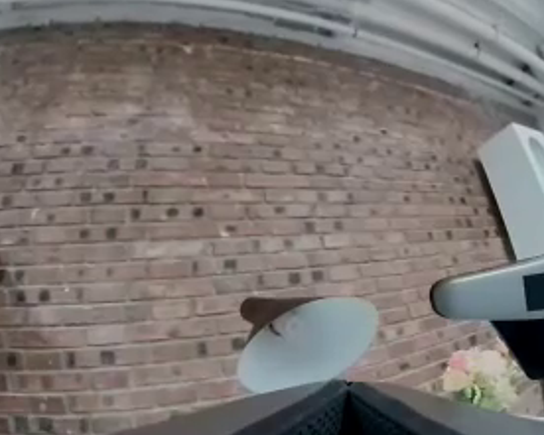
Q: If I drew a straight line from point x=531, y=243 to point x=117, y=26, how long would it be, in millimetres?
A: ~2214 millimetres
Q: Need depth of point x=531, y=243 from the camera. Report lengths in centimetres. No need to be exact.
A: ~111 centimetres
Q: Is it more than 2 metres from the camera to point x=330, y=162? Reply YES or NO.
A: NO
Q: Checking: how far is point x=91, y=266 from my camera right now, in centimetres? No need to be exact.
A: ~82 centimetres
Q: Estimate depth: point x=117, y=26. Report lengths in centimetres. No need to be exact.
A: ~121 centimetres
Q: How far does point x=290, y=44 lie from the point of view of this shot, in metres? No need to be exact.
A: ~1.48 metres
